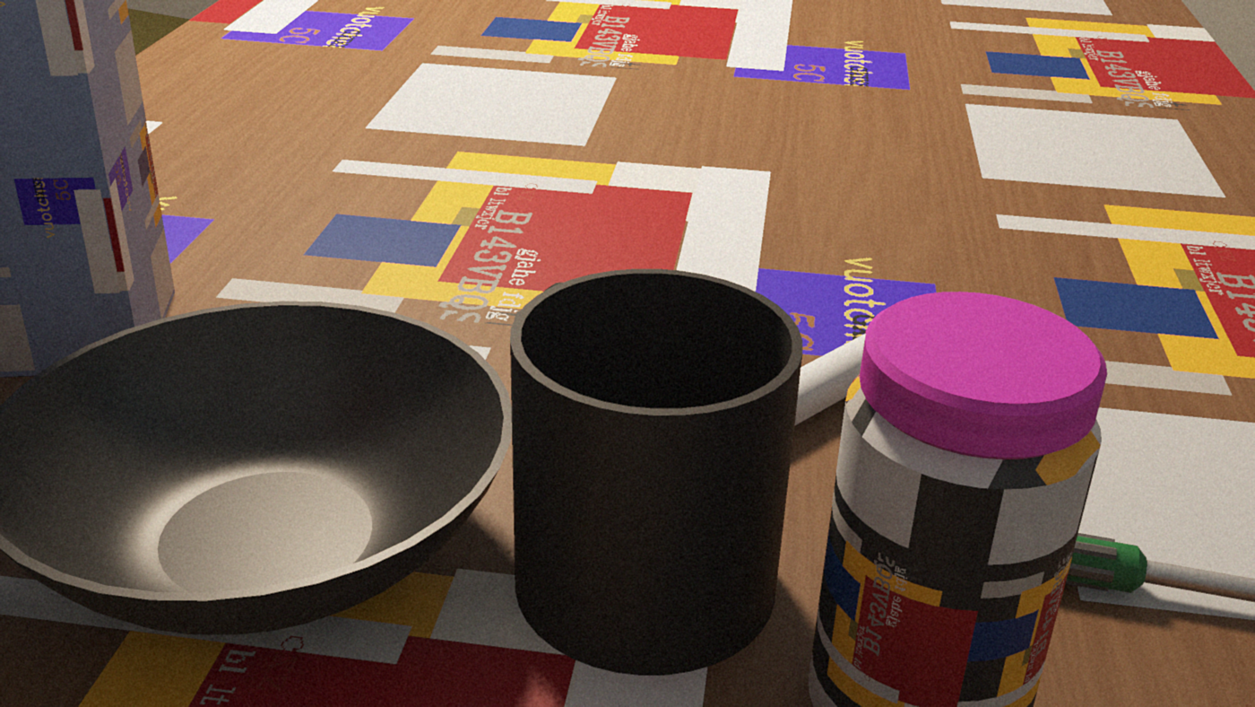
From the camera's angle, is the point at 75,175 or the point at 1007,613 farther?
the point at 75,175

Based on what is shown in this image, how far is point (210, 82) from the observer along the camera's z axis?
801 millimetres

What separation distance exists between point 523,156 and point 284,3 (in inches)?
13.36

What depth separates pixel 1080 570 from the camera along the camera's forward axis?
408 millimetres

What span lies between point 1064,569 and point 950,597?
0.104 feet

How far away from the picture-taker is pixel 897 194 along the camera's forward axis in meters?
0.683

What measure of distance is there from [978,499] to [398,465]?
0.720ft

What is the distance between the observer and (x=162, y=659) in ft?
1.240

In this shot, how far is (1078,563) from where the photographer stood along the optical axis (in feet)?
1.342

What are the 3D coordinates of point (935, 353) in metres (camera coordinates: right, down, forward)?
(0.072, 0.000, 0.304)

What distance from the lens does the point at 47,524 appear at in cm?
39.6

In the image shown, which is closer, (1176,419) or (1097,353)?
(1097,353)

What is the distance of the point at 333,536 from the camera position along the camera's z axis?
42.2 centimetres

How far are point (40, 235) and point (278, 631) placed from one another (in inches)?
7.42

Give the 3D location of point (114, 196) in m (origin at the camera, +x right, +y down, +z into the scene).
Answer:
(-0.187, -0.057, 0.477)

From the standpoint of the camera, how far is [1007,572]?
0.306 meters

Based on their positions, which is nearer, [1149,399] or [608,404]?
[608,404]
